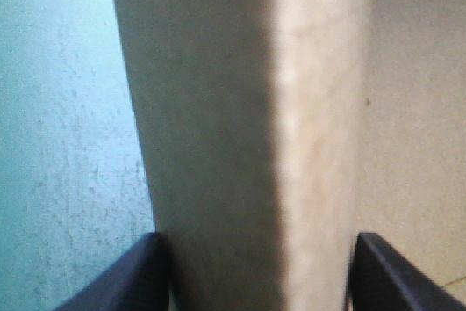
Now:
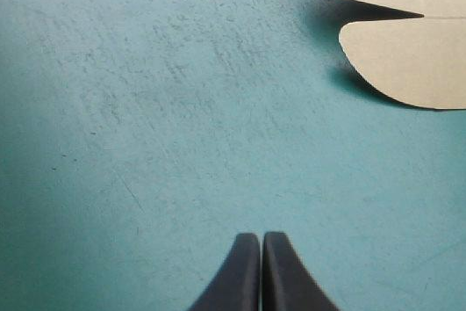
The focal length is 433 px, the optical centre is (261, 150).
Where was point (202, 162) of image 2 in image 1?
out of view
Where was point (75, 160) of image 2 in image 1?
out of view
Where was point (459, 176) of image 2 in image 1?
out of view
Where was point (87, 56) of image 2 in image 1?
[34, 195]
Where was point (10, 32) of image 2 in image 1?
out of view
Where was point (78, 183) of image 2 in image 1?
out of view
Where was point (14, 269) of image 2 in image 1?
out of view
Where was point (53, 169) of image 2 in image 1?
out of view
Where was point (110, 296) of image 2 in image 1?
out of view
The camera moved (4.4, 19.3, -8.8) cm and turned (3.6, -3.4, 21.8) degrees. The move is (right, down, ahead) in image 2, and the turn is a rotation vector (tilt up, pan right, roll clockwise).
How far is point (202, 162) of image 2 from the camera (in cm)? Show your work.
Match in image 1: out of view, so can't triangulate
Depth by eye: about 35.7 cm
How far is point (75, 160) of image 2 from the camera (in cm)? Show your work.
Match in image 1: out of view, so can't triangulate
Depth by eye: about 34.7 cm
